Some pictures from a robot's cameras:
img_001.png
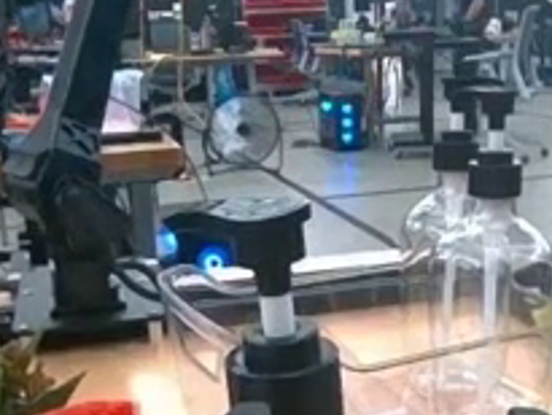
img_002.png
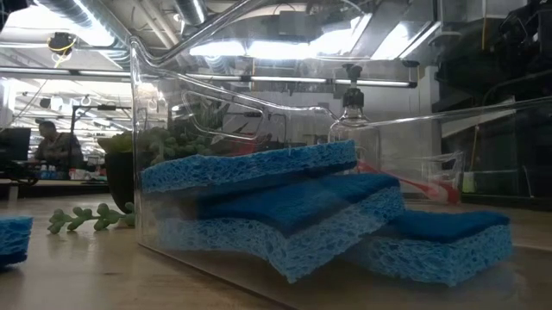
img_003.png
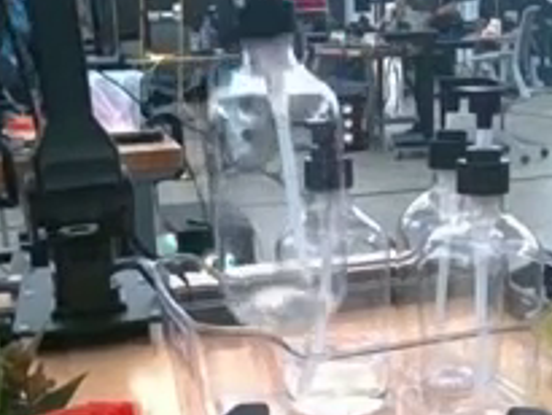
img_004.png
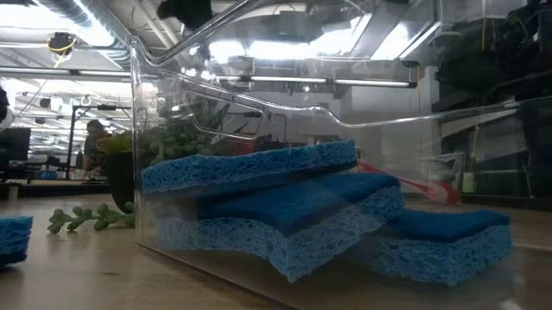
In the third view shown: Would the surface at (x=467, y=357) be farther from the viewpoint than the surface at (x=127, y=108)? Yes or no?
no

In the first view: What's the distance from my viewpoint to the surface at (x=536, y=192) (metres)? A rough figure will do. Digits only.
4.90

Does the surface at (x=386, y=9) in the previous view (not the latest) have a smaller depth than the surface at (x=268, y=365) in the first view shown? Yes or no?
no

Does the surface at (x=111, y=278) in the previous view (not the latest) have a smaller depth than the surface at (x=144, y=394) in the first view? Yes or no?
no

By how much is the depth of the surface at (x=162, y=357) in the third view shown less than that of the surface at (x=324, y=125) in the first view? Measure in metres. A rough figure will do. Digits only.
4.84

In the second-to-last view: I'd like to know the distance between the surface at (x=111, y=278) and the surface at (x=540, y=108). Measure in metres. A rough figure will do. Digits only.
5.00

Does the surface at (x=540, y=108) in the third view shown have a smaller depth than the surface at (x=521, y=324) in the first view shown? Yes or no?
no

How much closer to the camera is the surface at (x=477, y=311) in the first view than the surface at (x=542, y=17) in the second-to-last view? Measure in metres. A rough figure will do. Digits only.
4.71

